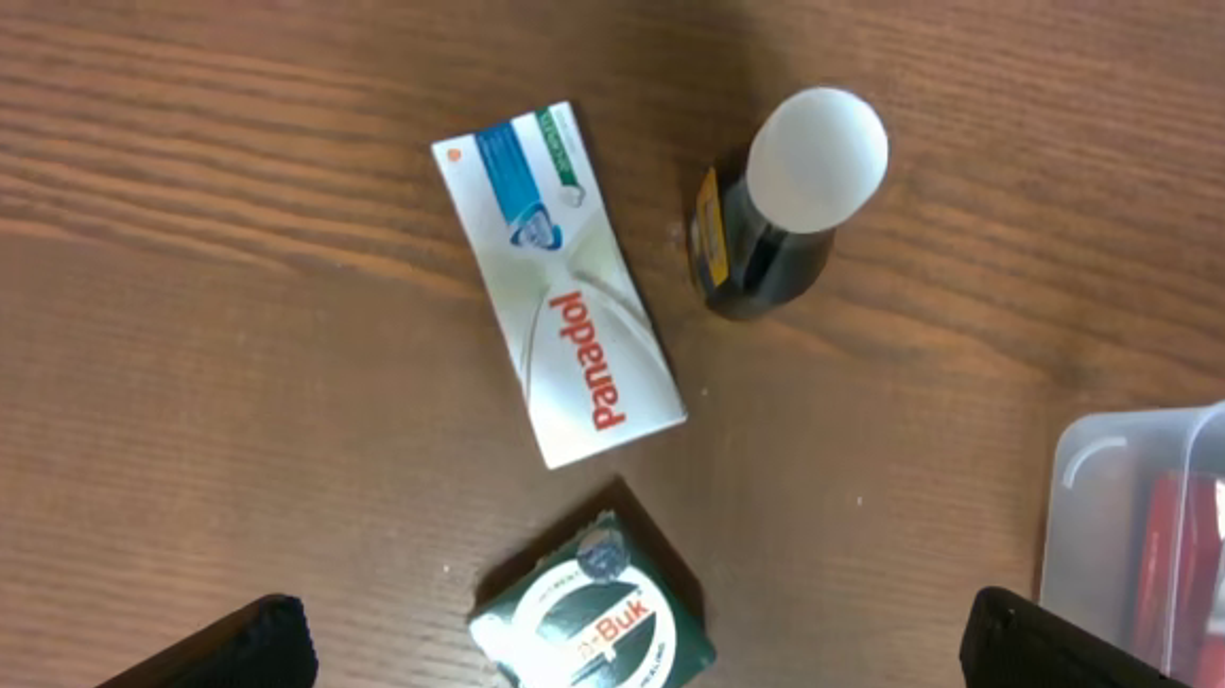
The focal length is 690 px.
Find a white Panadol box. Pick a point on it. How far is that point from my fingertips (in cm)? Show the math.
Where the fingertips would meet: at (614, 628), depth ~ 9.5 cm
White Panadol box: at (589, 364), depth ~ 23.1 cm
Ahead = object depth - fingertip depth = 23.1 - 9.5 = 13.6 cm
Right of the fingertips ~ -1.0 cm
Down from the fingertips ~ -4.0 cm
Total distance = sqrt(ahead**2 + right**2 + down**2) = sqrt(13.6**2 + (-1.0)**2 + (-4.0)**2) = 14.2 cm
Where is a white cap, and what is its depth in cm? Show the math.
Position in the image: (820, 145)
Edges: (762, 212), (869, 106)
Size in pixels = sqrt((869 - 762)**2 + (212 - 106)**2) = 151 px
Physical size ~ 3.3 cm
Distance from the camera = focal length * physical size / size in pixels = 690 * 3.3 / 151 = 15.1 cm
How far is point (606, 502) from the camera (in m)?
0.26
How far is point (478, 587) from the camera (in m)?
0.26
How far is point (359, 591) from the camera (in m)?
0.25
